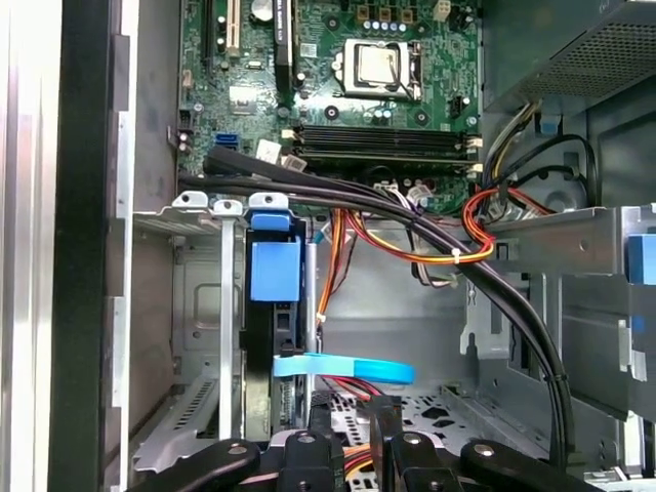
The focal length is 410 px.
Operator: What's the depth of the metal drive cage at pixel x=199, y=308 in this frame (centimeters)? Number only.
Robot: 32.4
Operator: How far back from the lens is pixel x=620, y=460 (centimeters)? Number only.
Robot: 19.4
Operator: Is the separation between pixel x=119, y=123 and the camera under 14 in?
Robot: yes
